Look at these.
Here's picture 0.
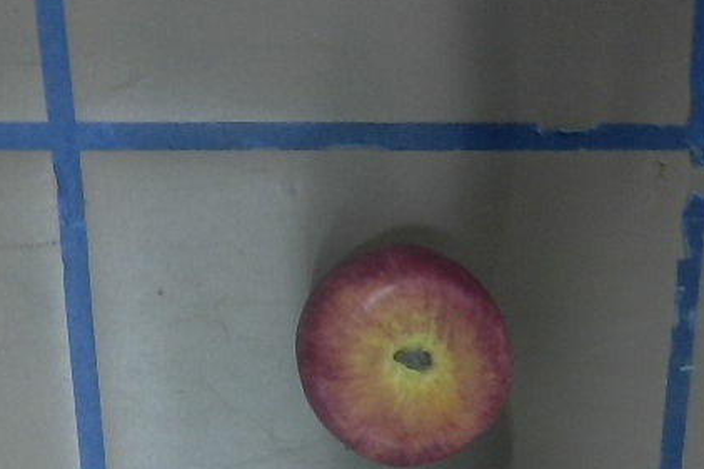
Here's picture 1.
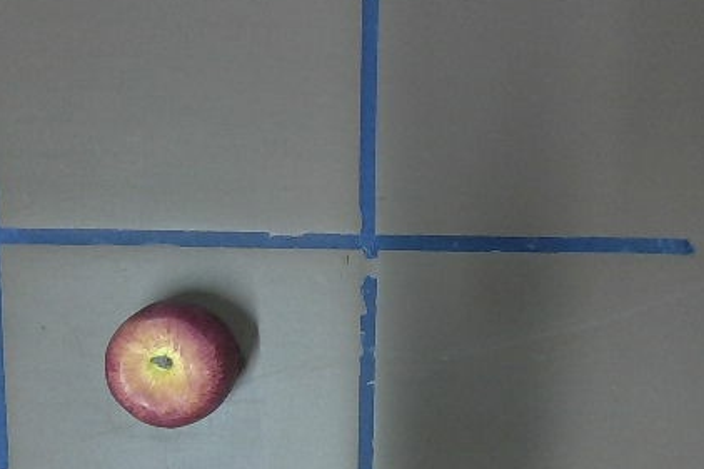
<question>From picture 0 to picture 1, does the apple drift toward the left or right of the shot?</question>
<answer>Left.</answer>
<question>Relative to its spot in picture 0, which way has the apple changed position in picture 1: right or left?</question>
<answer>Left.</answer>
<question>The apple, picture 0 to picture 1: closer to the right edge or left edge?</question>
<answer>Left edge.</answer>
